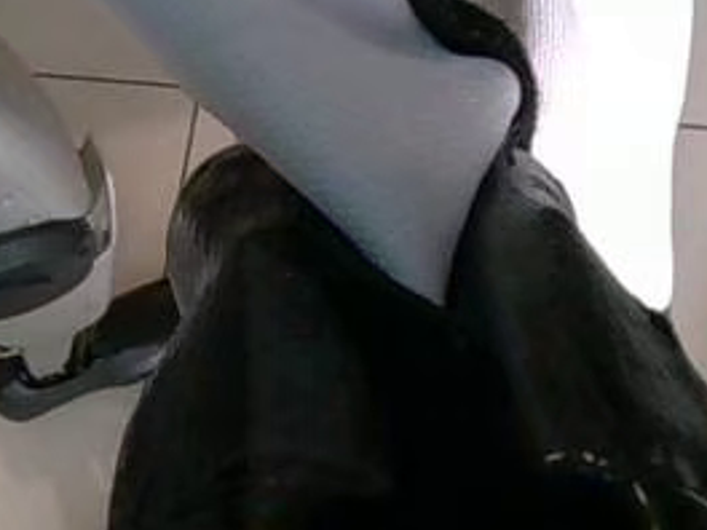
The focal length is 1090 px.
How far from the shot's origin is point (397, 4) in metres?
0.073

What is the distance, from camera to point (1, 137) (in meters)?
0.408

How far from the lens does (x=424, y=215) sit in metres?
0.073

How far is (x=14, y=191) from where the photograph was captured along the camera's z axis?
0.437m

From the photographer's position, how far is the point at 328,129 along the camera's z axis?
73 millimetres

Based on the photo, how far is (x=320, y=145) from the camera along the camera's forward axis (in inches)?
2.87

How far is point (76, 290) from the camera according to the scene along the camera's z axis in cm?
54.7

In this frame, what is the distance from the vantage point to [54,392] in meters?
0.762

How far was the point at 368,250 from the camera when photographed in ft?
0.239
